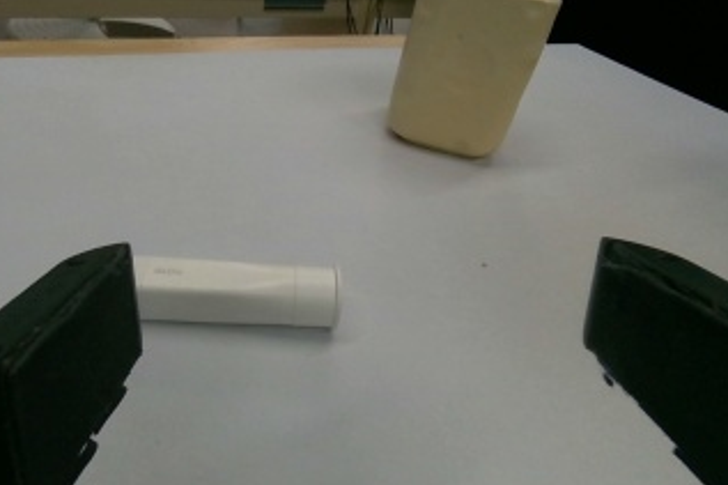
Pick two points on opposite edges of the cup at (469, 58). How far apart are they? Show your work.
Physical size ≈ 8.1 cm
Edge pixels: (404, 41), (531, 75)
Apparent size = √((531 − 404)² + (75 − 41)²) = 131 px
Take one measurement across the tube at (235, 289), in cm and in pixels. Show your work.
Physical size ≈ 2.4 cm
Edge pixels: (234, 323), (237, 264)
Apparent size = √((237 − 234)² + (323 − 264)²) = 59 px
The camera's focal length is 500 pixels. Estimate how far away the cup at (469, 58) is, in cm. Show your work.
Depth = focal length × physical size / apparent size = 500 × 8.1 / 131 = 30.9 cm
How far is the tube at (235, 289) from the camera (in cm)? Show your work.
Depth = focal length × physical size / apparent size = 500 × 2.4 / 59 = 20.3 cm
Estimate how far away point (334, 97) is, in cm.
40.4
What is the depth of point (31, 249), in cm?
22.3
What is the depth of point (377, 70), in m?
0.470
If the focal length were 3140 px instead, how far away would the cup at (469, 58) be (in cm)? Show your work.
Depth = focal length × physical size / apparent size = 3140 × 8.1 / 131 = 194.2 cm
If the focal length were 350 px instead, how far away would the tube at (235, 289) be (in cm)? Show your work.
Depth = focal length × physical size / apparent size = 350 × 2.4 / 59 = 14.2 cm
